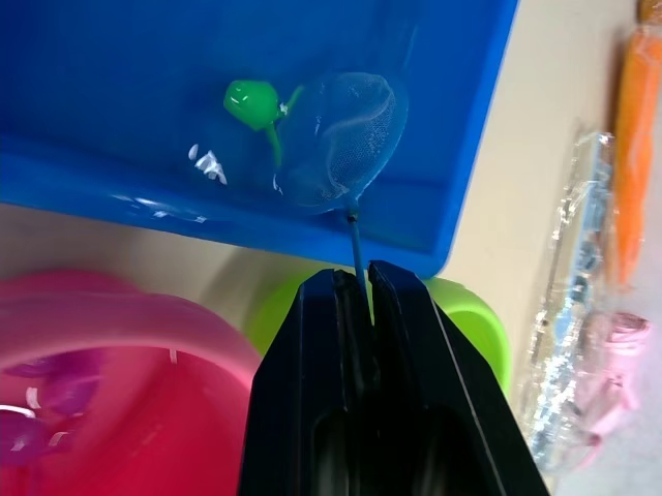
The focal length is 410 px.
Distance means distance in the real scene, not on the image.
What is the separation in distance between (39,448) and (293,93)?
171 mm

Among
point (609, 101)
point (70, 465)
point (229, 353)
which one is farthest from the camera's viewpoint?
point (609, 101)

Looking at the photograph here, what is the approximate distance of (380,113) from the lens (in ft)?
0.491

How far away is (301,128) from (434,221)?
0.073m

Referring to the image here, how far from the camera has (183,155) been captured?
16.0cm

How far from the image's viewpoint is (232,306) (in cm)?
19.0

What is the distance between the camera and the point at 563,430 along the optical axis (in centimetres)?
43.7

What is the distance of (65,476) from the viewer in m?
0.152

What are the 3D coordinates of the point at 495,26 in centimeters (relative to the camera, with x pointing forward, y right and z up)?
(18.4, 7.6, 10.1)

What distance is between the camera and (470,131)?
0.184 meters

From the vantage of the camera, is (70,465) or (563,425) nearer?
(70,465)

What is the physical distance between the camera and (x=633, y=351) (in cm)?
47.7

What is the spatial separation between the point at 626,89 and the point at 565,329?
248 millimetres

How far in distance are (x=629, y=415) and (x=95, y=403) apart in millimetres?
593

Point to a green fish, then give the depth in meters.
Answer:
[253, 103], 0.161 meters

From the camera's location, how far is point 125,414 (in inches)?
6.34

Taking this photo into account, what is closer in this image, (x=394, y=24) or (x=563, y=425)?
(x=394, y=24)

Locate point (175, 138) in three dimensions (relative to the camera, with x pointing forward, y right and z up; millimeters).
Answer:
(157, -61, 41)
